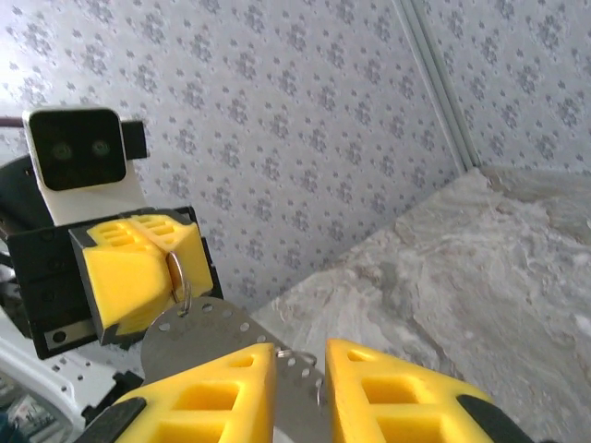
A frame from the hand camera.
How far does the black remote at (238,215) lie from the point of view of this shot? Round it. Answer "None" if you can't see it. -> None
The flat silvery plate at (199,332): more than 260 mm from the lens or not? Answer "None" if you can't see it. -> No.
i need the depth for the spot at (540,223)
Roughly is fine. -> About 535 mm from the camera.
